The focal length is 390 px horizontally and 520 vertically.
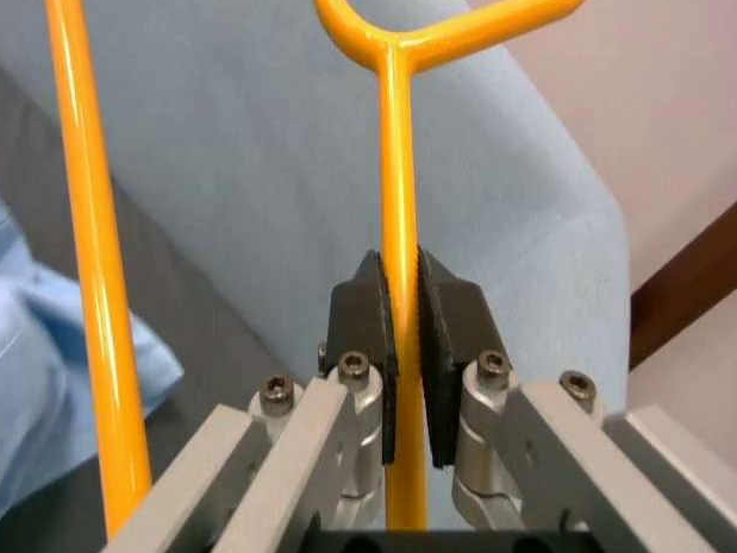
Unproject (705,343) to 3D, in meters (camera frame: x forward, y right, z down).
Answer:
(0.528, 0.457, 0.068)

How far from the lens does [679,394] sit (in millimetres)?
564

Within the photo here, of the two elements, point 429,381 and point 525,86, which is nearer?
point 429,381

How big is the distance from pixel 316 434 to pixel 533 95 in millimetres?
422

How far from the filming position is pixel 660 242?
18.95 inches

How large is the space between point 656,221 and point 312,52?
1.427 ft

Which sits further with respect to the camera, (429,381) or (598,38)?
(598,38)

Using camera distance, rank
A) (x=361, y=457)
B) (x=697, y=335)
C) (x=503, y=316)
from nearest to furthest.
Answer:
1. (x=361, y=457)
2. (x=503, y=316)
3. (x=697, y=335)

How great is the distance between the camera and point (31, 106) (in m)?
0.48

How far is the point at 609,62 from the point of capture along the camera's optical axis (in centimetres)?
44.6

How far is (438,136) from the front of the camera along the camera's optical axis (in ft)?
1.29

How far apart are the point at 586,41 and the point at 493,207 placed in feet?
0.65

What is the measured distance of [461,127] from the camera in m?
0.39

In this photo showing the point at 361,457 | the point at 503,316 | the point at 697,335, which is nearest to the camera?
the point at 361,457

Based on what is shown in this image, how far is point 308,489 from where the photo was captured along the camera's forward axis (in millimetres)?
61

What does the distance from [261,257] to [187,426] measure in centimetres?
17.1

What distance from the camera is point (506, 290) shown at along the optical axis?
36.9 centimetres

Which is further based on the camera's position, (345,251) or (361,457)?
(345,251)

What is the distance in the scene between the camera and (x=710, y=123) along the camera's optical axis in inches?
17.02

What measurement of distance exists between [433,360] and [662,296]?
16.63 inches

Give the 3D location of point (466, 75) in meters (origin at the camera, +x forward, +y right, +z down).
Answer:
(0.384, 0.096, -0.148)

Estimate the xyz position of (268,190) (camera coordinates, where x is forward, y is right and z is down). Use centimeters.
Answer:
(45.3, -11.6, -7.5)

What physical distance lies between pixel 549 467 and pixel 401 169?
81 millimetres
